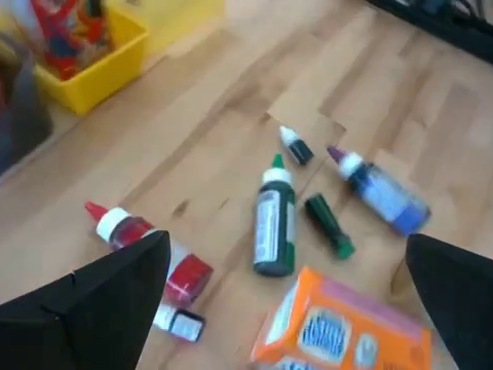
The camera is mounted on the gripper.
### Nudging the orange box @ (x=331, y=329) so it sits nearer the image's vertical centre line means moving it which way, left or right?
left

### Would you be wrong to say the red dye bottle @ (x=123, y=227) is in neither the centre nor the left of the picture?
yes

